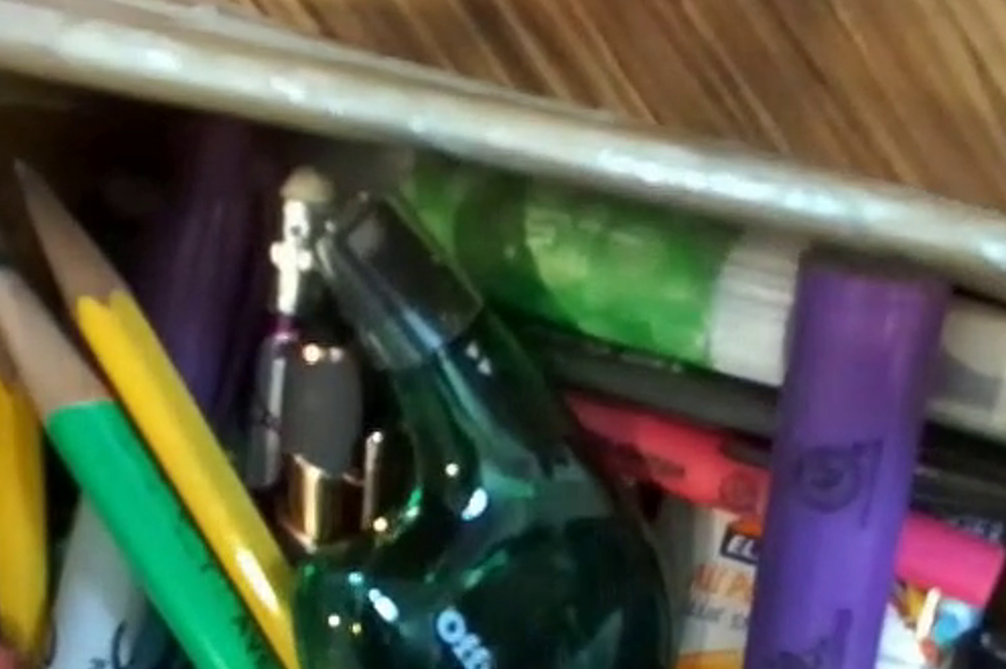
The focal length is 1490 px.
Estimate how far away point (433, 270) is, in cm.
17.8
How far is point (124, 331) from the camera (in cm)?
17.1
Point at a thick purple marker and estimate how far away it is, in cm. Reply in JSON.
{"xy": [828, 595], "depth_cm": 18.2}
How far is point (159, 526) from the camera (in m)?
0.177
